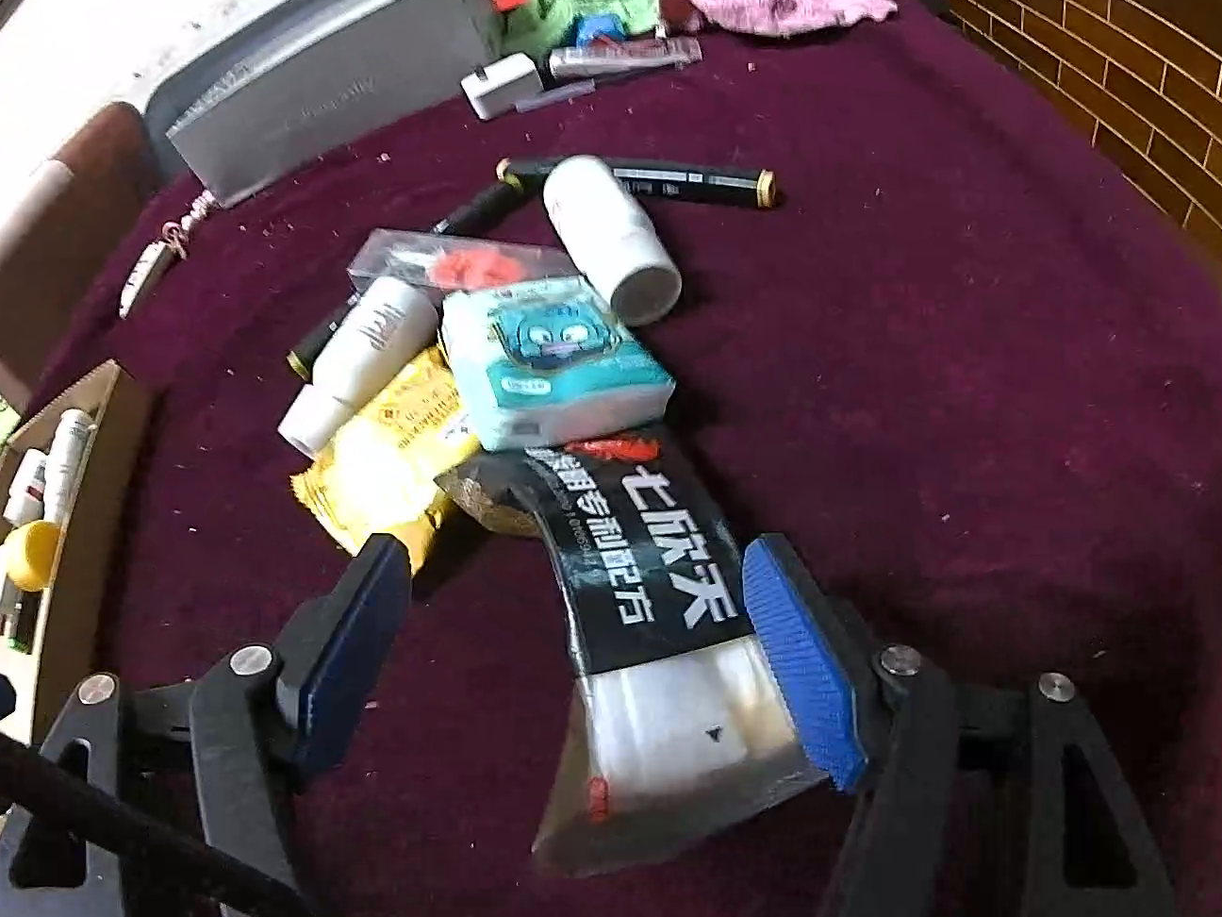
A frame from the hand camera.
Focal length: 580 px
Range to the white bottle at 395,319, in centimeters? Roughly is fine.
It's roughly 23 centimeters from the lens.
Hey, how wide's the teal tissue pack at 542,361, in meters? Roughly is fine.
The teal tissue pack at 542,361: about 0.06 meters.
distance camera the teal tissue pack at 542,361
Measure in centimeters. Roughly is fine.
I'd estimate 17 centimeters.
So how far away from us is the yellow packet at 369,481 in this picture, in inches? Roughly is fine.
Roughly 7 inches.
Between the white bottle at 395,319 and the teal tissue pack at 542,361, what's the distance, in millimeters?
87 millimeters
